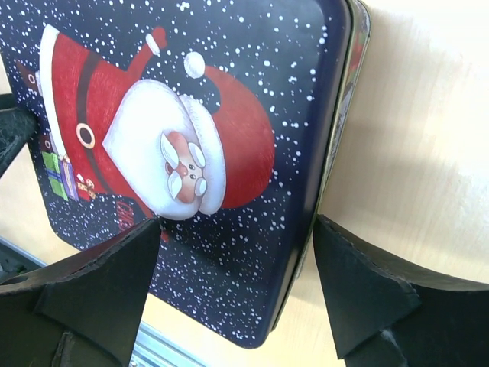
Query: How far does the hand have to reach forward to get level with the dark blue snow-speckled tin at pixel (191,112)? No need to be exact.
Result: approximately 2cm
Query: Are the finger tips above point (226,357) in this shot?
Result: yes
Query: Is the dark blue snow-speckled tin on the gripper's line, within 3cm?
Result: no
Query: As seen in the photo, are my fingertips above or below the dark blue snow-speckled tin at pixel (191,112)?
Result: below
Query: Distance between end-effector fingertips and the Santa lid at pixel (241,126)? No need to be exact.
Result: approximately 6cm
